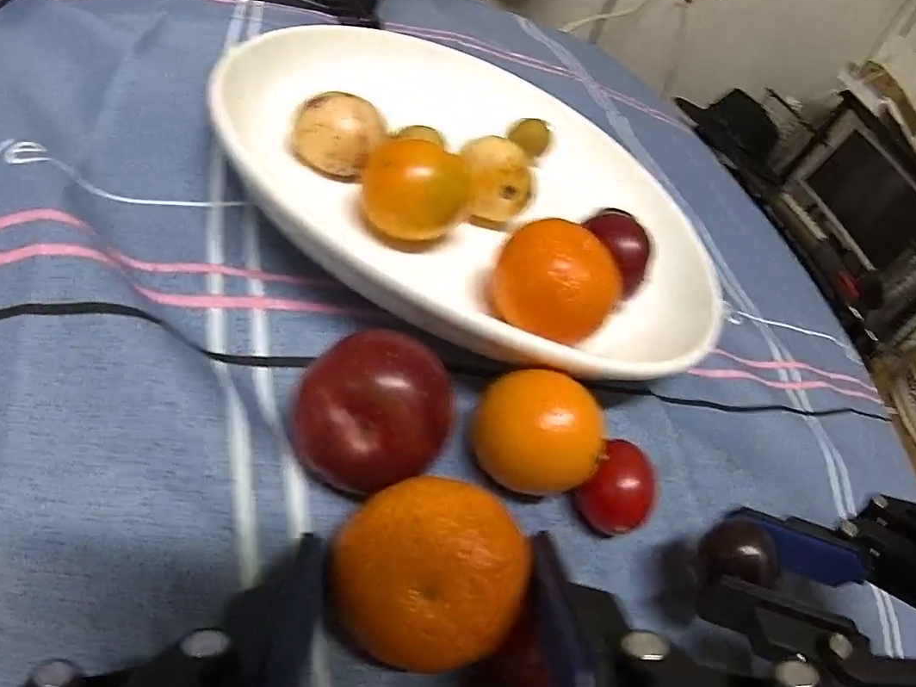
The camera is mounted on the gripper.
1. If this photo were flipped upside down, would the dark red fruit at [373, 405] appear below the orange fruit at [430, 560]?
yes
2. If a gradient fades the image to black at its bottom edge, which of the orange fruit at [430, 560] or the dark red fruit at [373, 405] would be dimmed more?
the orange fruit
